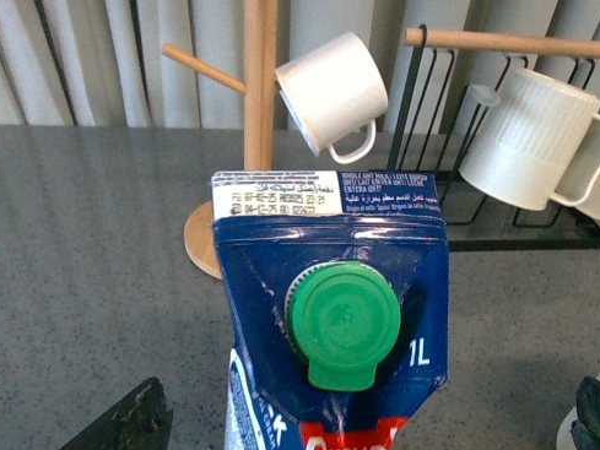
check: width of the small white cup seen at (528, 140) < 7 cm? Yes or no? no
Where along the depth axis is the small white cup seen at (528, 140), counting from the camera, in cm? approx. 39.0 cm
